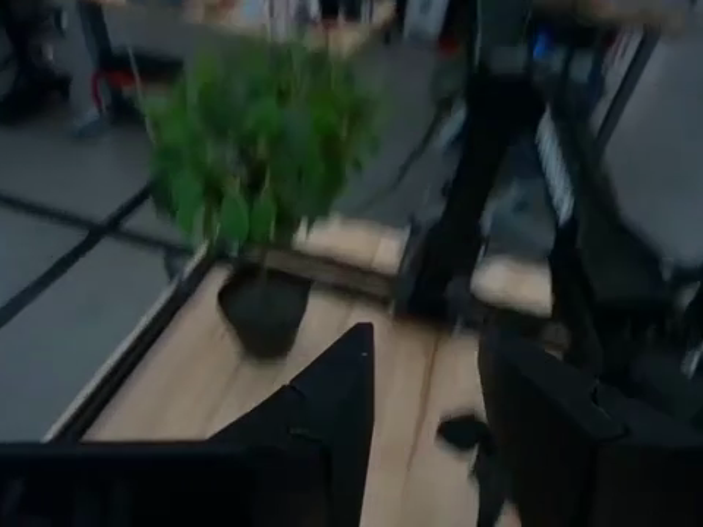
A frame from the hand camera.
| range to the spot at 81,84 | 311 centimetres |
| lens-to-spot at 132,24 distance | 319 centimetres |
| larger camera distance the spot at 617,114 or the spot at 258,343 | the spot at 617,114 |
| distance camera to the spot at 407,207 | 244 centimetres |
